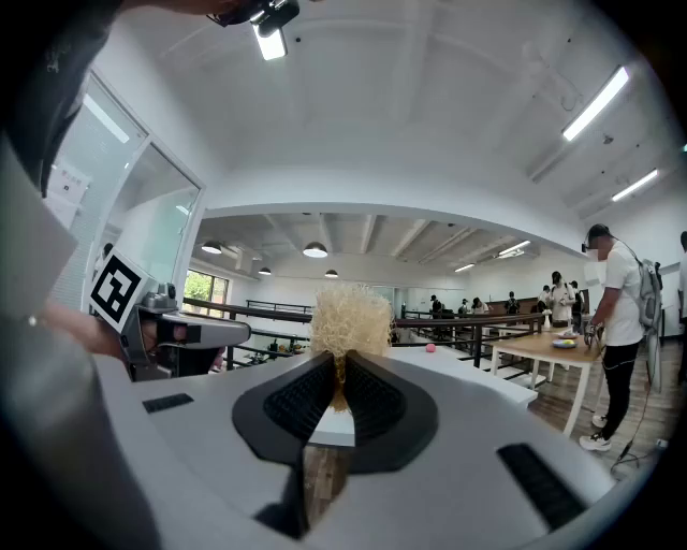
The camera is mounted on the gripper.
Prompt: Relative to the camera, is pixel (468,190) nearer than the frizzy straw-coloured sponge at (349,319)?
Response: Nope

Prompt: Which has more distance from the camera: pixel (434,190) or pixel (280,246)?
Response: Pixel (280,246)

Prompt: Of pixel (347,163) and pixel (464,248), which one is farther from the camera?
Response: Pixel (464,248)

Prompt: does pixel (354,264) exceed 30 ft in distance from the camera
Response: Nope

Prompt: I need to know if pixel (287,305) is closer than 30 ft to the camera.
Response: Yep

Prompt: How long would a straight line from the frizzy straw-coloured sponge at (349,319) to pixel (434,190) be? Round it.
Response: About 7 ft

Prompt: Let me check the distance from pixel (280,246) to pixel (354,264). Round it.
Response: About 10 ft

